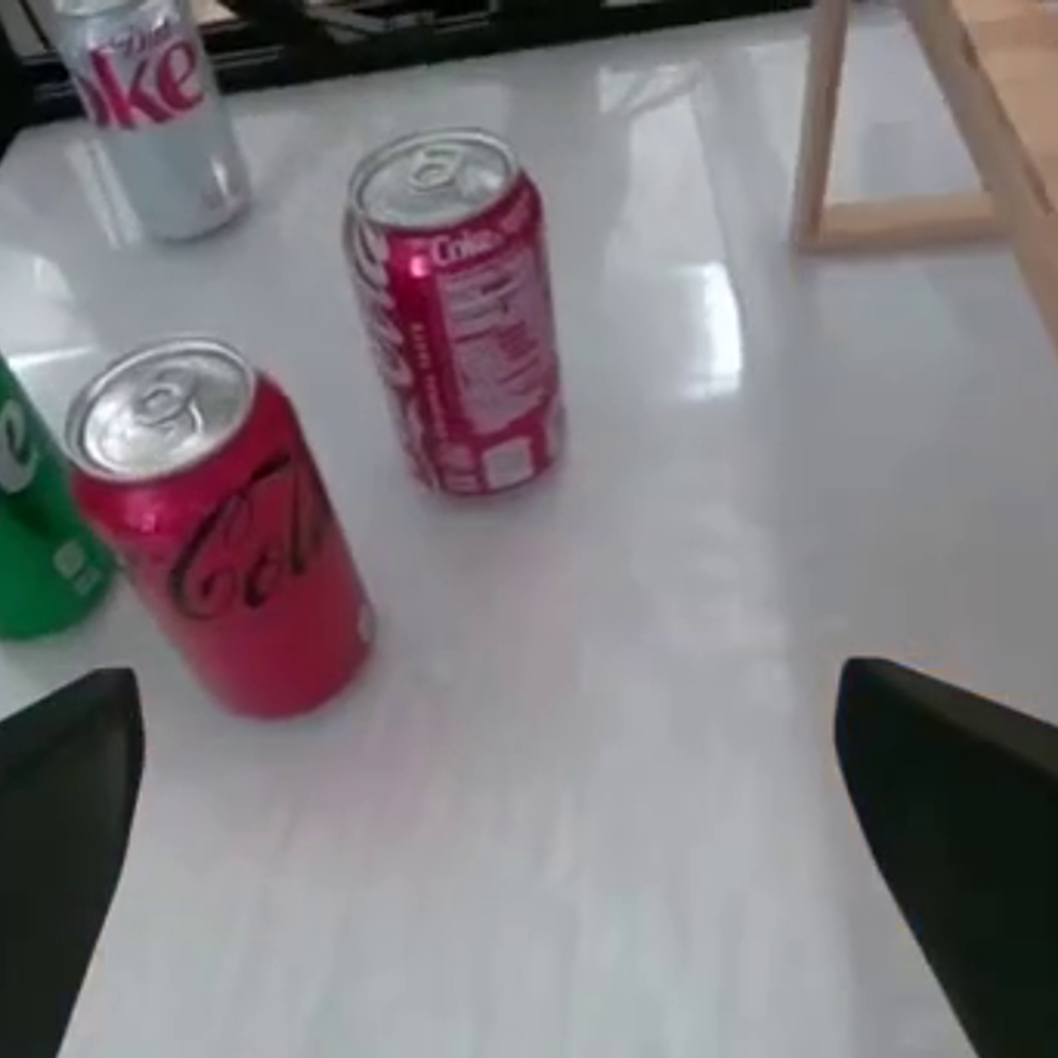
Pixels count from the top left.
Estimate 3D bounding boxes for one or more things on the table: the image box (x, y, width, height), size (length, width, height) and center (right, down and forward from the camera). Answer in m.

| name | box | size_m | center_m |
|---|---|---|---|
| red coca-cola can | [65, 340, 306, 378] | [0.058, 0.055, 0.125] | [-0.090, 0.012, 0.301] |

